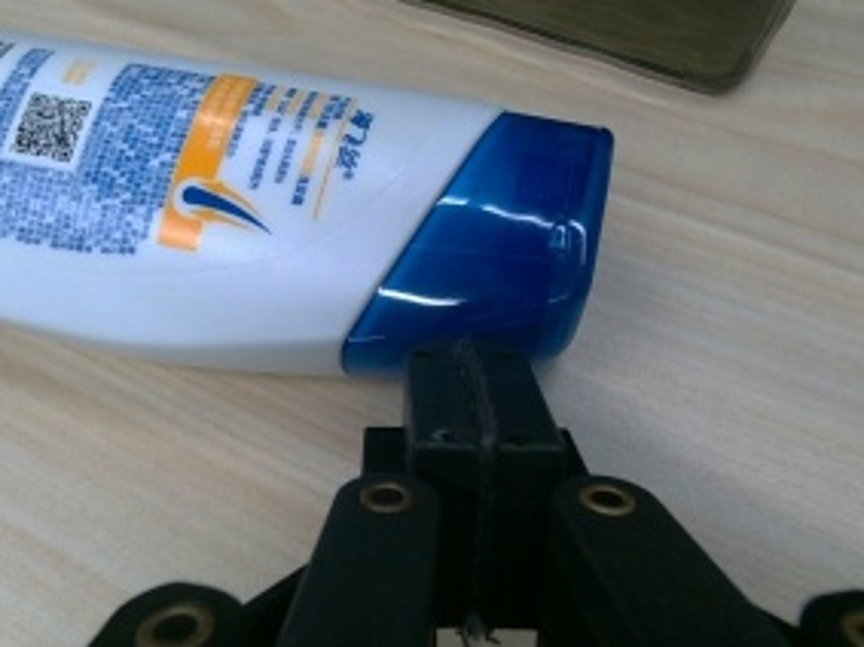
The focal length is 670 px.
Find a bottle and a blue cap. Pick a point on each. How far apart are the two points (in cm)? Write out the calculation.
Bottle: at (193, 212), depth ~ 11.1 cm
Blue cap: at (490, 276), depth ~ 11.0 cm
Offset in the image plane ~ 5.0 cm
Depth offset = 11.1 - 11.0 = 0.1 cm
Straight-line distance = sqrt(offset in the image plane**2 + depth offset**2) = sqrt(5.0**2 + 0.1**2) = 5.0 cm
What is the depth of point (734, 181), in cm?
14.4
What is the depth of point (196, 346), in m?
0.118
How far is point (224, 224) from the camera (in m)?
0.110
